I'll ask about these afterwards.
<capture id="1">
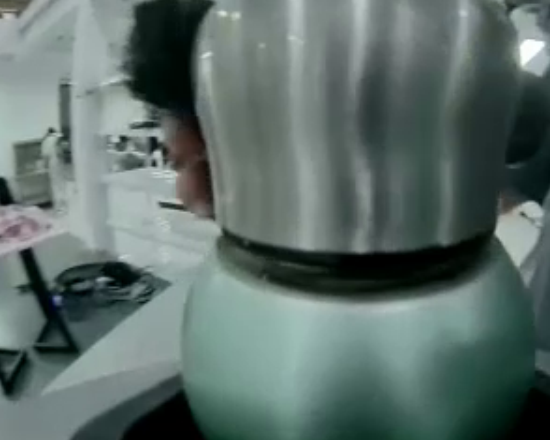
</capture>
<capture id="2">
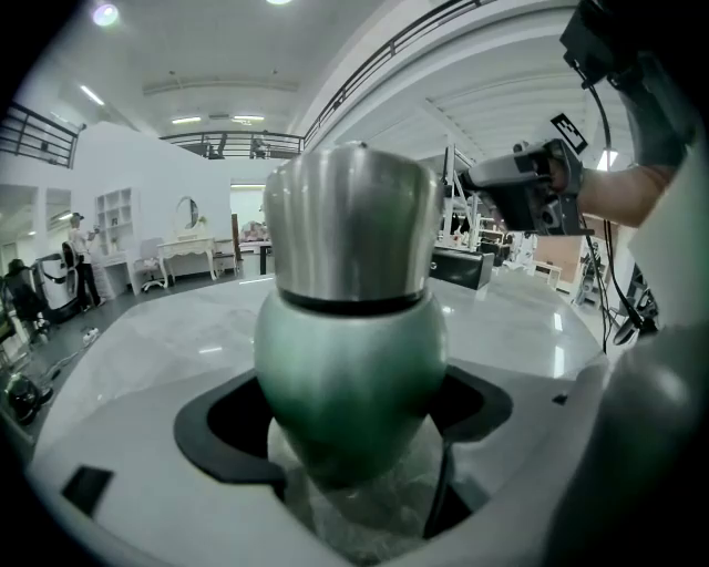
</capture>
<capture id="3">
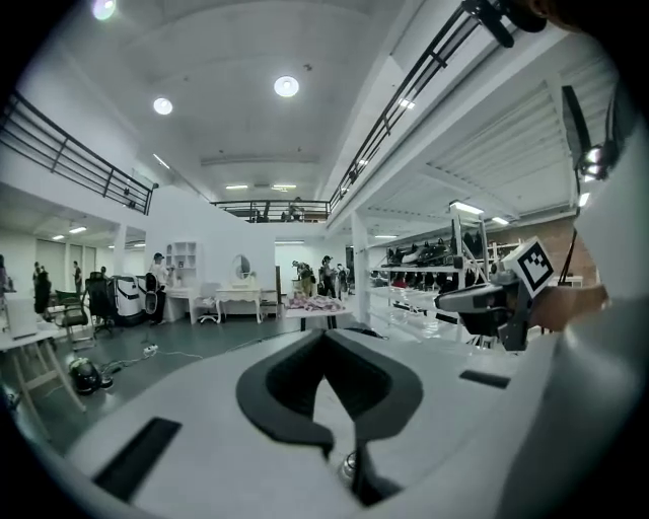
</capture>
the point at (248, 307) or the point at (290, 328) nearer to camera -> point at (290, 328)
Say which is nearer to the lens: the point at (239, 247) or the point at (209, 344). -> point at (209, 344)
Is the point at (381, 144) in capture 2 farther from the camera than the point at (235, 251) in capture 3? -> nope
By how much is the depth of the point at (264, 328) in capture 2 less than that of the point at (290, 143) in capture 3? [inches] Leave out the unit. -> 214.3
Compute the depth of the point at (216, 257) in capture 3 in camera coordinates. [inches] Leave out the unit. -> 136.2
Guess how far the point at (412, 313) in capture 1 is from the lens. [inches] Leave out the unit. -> 3.7
